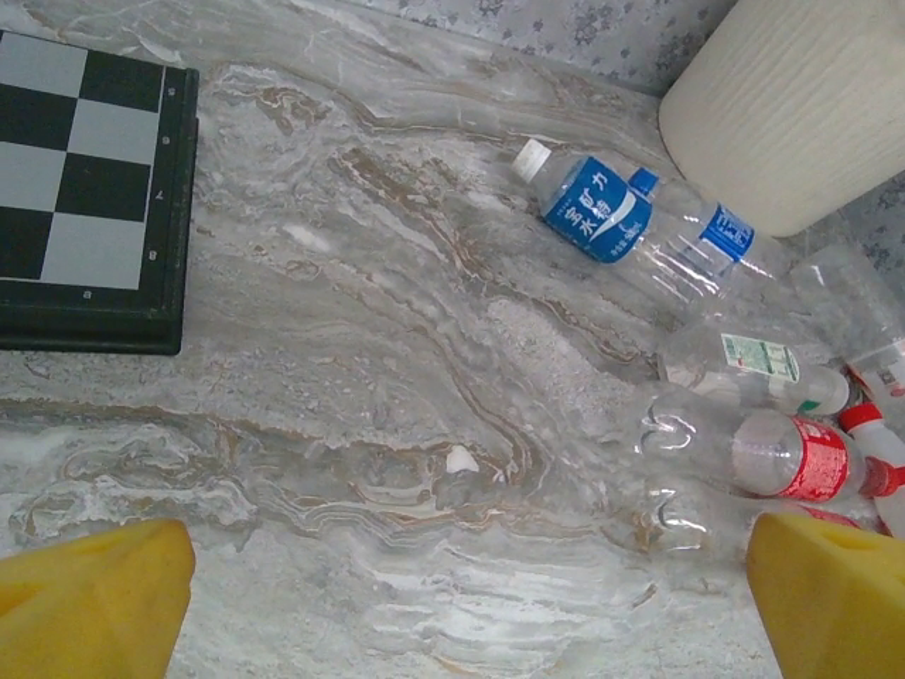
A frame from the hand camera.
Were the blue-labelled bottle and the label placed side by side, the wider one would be the blue-labelled bottle.
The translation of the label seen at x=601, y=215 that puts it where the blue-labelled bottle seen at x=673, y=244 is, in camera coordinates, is 7.6 cm to the right, 1.2 cm down and 5.3 cm forward.
